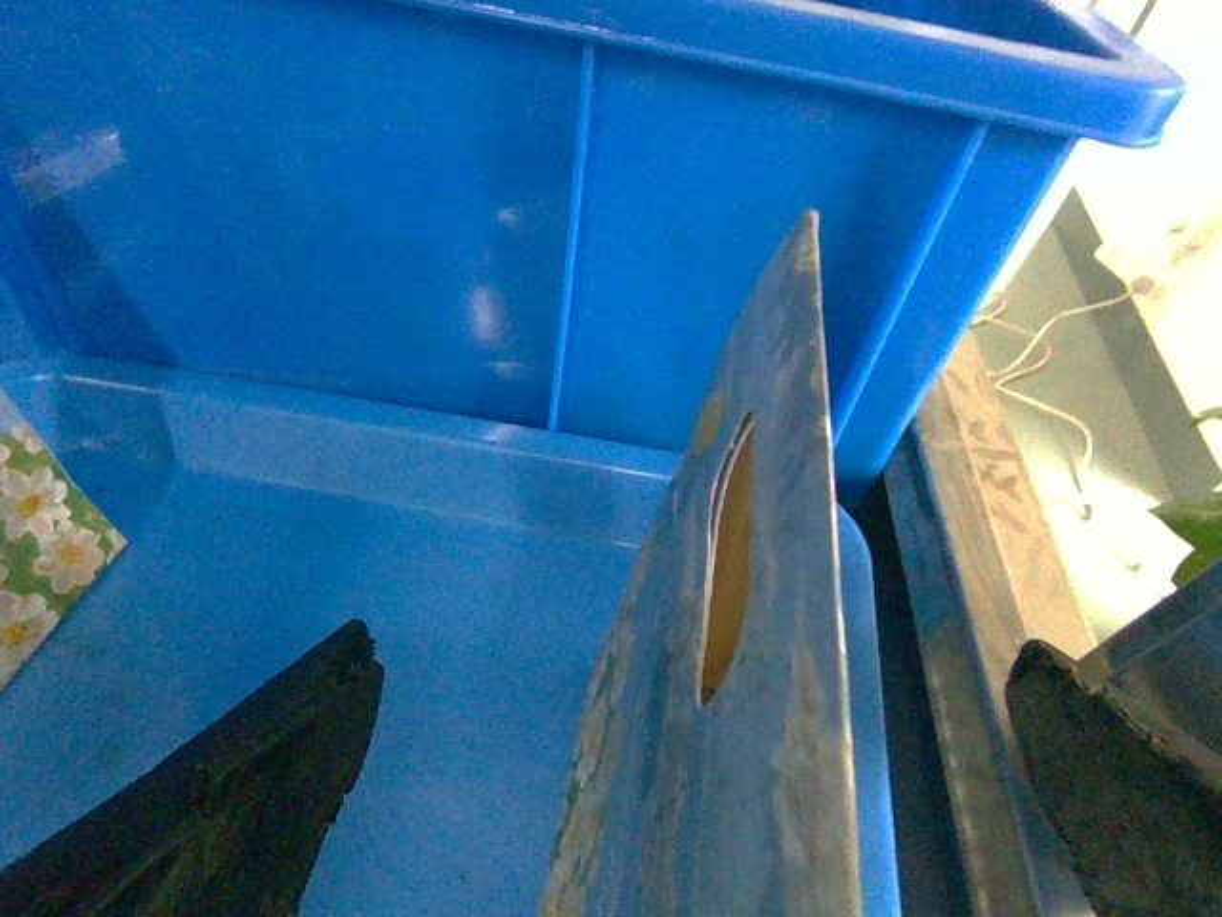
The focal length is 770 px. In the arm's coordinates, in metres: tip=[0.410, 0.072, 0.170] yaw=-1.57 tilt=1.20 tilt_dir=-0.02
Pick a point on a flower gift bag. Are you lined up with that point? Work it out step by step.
Flower gift bag: at (715, 709)
Going straight down, the gripper lands at: (688, 673)
Offset right in the image ≈ 0.002 m
Offset up in the image ≈ -0.009 m
Image right, in the arm's axes = (cos(yaw), sin(yaw)) = (cos(-1.57), sin(-1.57)) = (0.001, -1.000)
Image up, in the arm's axes = (-sin(yaw), cos(yaw)) = (1.000, 0.001)
Move = offset right × image right + offset up × image up = 0.002 × (0.001, -1.000) + (-0.009) × (1.000, 0.001) = (-0.009, -0.002) m
Target = tip + move = (0.410, 0.072) + (-0.009, -0.002) = (0.401, 0.070) m
Distance to move = √((-0.009)² + (-0.002)²) = 0.009 m
Lined up (within 0.02 m)? 0.009 < 0.02, so yes
